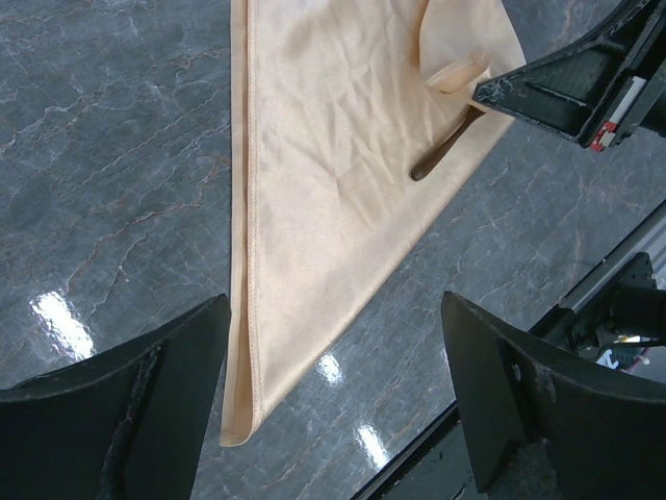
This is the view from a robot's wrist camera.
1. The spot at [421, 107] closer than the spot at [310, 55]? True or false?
false
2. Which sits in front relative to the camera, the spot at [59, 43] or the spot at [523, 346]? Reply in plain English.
I'd say the spot at [523, 346].
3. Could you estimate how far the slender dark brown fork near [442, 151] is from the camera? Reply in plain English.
39.6 cm from the camera.
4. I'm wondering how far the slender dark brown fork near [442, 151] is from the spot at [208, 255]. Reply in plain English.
It comes to 24.1 cm.
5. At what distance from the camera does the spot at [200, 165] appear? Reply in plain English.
About 29.4 cm from the camera.
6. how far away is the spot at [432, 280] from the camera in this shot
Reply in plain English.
That's 40.0 cm.
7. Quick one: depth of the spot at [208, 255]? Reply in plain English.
Somewhere near 29.9 cm.
